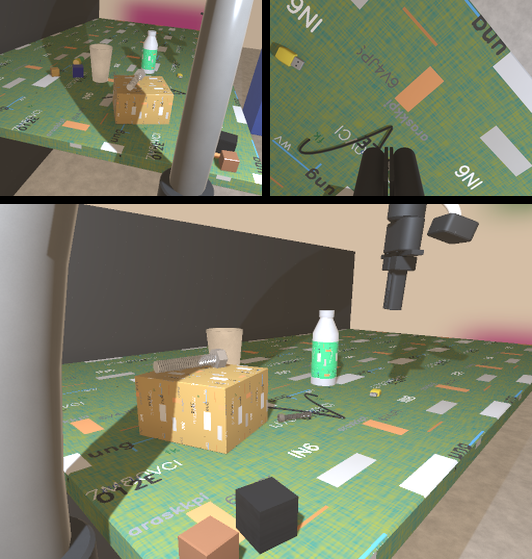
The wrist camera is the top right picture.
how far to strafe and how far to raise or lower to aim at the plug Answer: Move 118 millimeters left and 40 millimeters up.
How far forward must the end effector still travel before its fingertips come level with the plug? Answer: 158 millimeters or so.
